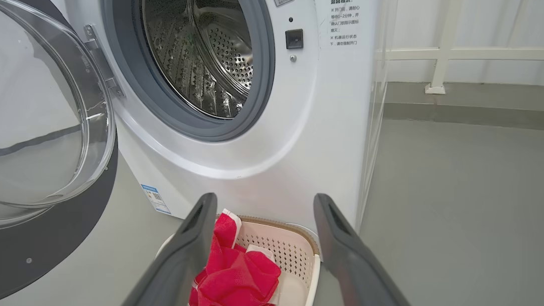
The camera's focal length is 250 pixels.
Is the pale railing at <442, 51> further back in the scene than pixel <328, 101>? yes
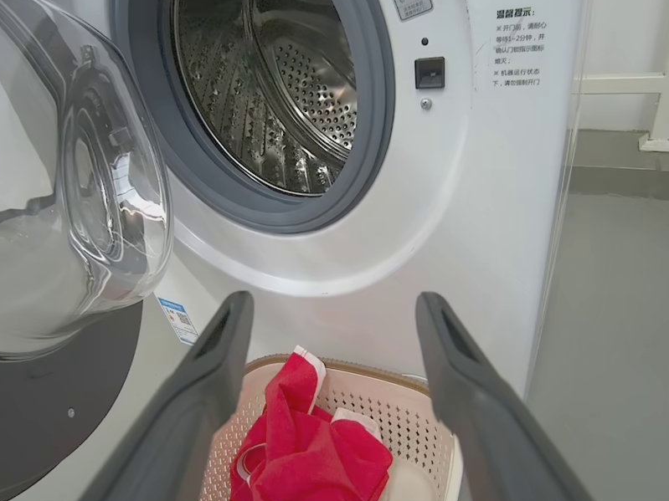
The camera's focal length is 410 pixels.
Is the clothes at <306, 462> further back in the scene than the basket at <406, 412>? no
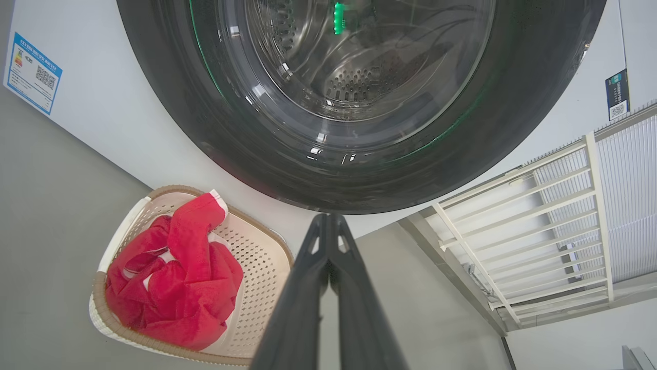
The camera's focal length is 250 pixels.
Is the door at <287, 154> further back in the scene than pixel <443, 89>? yes
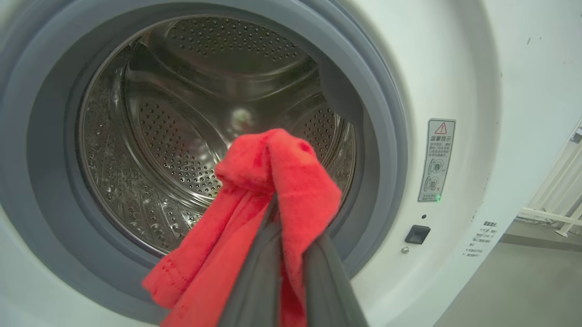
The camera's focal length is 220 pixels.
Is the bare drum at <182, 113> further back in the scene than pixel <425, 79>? yes
